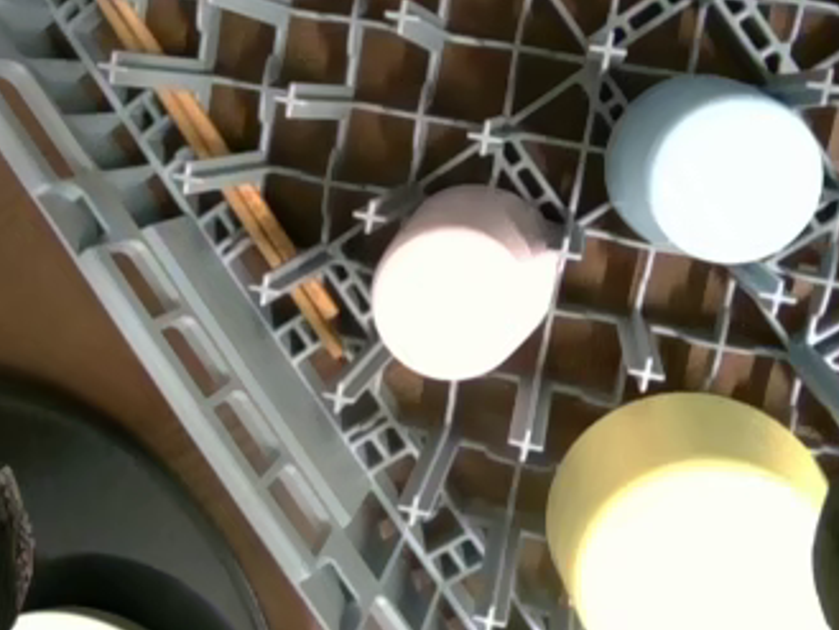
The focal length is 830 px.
[request] Please report the distance between the fingertips and the yellow bowl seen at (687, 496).
[reply] 9.6 inches
[request] What's the horizontal offset of the light-blue cup from the tool tip in this view?
[reply] right by 3.9 inches
[request] Moving forward 3 inches along where it's aimed, does the hand stay short of the light-blue cup?
[reply] yes
